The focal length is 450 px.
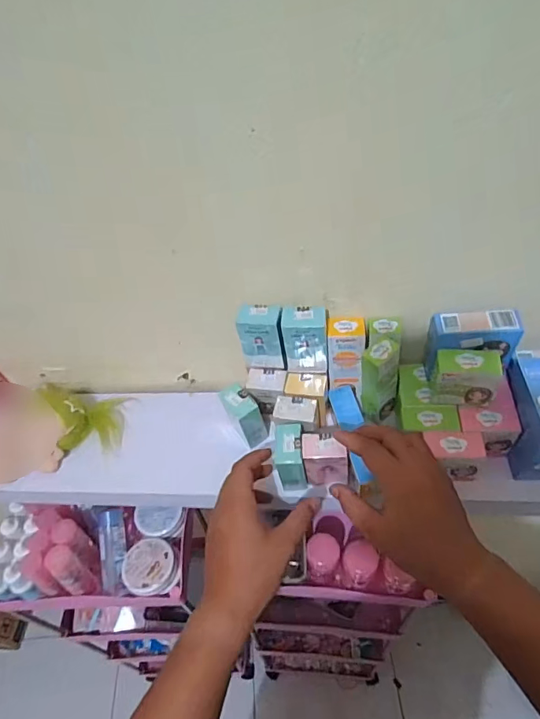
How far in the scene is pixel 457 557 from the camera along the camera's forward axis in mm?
383

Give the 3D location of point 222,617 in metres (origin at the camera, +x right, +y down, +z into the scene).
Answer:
(-0.041, 0.224, 0.394)

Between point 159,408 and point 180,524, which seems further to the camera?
point 180,524

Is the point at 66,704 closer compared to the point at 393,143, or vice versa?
the point at 393,143

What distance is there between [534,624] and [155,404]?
0.486m

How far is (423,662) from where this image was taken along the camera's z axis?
124.7cm

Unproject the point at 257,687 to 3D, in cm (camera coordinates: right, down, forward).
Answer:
(-3.4, 90.7, 125.0)

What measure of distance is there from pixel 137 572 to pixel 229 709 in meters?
0.818

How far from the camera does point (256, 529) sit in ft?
1.418

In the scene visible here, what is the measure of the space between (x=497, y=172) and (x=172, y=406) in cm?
50.3

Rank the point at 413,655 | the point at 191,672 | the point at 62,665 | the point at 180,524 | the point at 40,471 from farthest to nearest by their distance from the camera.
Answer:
1. the point at 62,665
2. the point at 413,655
3. the point at 180,524
4. the point at 40,471
5. the point at 191,672

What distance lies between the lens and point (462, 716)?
1182 millimetres

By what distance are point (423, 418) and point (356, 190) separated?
0.934 ft

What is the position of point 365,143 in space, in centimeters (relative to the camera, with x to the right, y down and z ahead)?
(11.4, -25.7, 53.8)

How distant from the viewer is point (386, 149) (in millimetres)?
534

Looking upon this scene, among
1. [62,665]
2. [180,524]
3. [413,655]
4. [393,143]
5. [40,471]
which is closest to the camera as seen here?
[393,143]

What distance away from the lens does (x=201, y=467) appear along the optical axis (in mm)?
590

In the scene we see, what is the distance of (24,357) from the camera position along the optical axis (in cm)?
64.5

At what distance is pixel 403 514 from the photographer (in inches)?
16.01

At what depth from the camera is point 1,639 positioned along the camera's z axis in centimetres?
128.8

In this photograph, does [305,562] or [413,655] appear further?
[413,655]

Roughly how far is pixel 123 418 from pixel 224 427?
145mm

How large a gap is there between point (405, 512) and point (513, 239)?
0.368 meters
